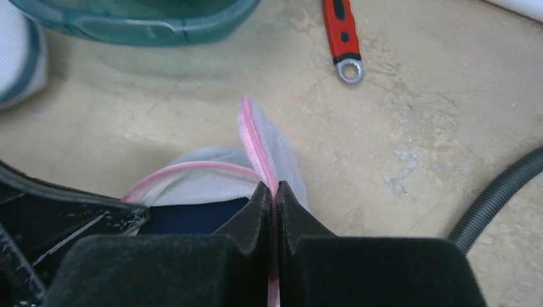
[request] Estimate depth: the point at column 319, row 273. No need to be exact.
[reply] Approx. 3 centimeters.
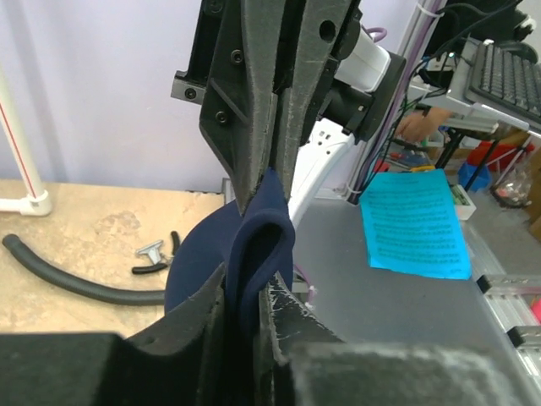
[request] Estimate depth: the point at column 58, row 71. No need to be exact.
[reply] Approx. 63 centimeters.
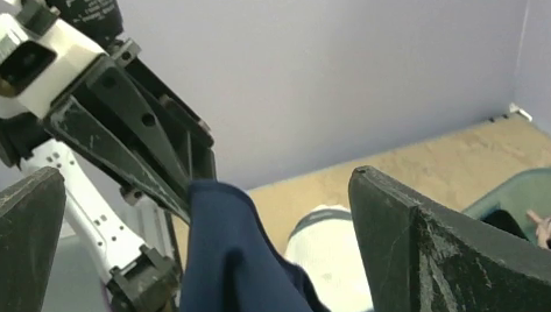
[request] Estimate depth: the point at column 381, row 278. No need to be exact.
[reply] Approx. 13 centimeters.
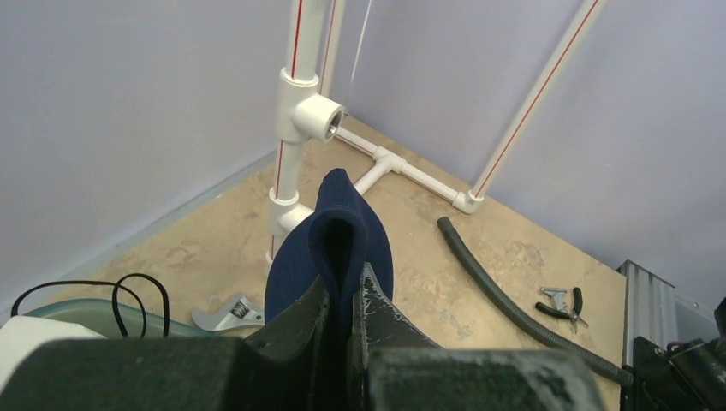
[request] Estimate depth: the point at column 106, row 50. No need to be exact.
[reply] Approx. 39 centimeters.
